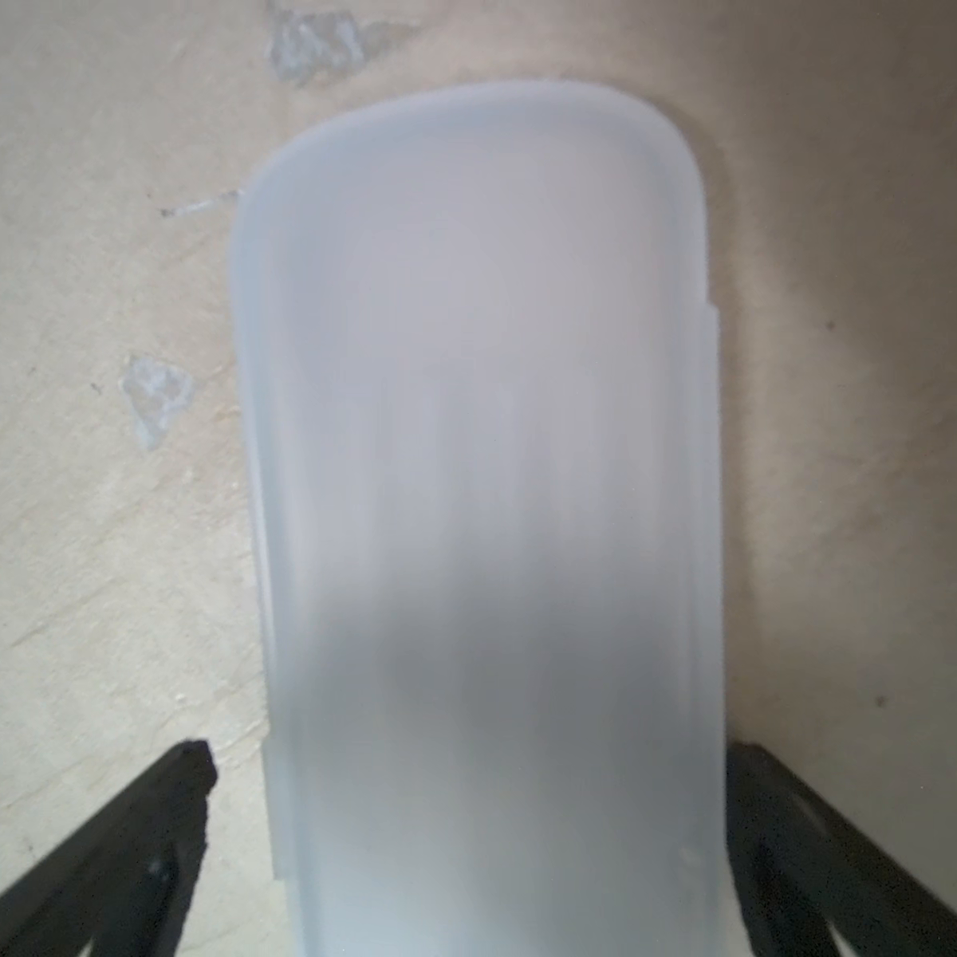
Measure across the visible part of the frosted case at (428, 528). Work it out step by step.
Physical size ≈ 8.9 cm
Edge pixels: (258, 536), (721, 515)
Apparent size = sqrt((721 - 258)^2 + (536 - 515)^2) = 463 px
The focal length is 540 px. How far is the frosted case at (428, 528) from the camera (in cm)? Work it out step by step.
Depth = focal length * physical size / apparent size = 540 * 8.9 / 463 = 10.4 cm
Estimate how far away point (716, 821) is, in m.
0.099
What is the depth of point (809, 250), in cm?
8.7
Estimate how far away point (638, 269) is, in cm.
9.2
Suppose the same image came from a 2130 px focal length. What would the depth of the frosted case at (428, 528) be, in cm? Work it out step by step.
Depth = focal length * physical size / apparent size = 2130 * 8.9 / 463 = 40.9 cm
